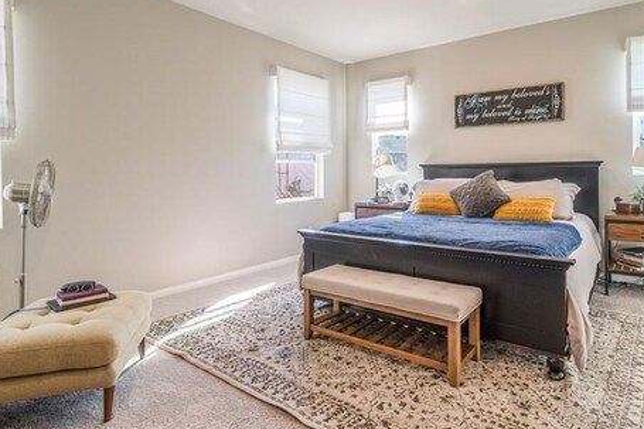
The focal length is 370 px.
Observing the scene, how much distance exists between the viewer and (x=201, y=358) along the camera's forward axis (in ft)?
8.29

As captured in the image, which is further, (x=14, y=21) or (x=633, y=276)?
(x=633, y=276)

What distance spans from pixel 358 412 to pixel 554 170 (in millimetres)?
3235

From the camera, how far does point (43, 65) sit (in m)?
2.98

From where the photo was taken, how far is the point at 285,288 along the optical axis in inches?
151

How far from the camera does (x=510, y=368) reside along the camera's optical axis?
7.10 feet

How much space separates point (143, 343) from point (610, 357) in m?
2.87

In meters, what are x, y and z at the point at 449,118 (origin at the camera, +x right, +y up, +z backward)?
(1.65, 1.24, -4.55)

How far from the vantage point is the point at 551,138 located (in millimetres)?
3792

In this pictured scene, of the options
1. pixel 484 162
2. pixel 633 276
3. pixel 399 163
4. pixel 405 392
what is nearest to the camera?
pixel 405 392

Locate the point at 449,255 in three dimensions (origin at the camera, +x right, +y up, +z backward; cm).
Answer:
(84, -26, -241)

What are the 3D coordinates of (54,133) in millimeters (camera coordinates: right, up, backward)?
(-2023, 641, -3082)

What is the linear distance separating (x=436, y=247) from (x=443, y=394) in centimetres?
86

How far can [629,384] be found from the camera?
1936 mm

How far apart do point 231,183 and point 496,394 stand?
3237 mm

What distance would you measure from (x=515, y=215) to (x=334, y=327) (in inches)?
74.1

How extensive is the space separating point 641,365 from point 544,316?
2.25 feet

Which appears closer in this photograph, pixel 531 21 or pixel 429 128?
pixel 531 21

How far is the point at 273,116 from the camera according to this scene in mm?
4527

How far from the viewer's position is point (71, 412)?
6.86 feet

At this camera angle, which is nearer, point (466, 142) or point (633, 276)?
point (633, 276)

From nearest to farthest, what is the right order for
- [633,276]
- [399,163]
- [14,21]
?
[14,21], [633,276], [399,163]

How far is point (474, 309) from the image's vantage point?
216 cm
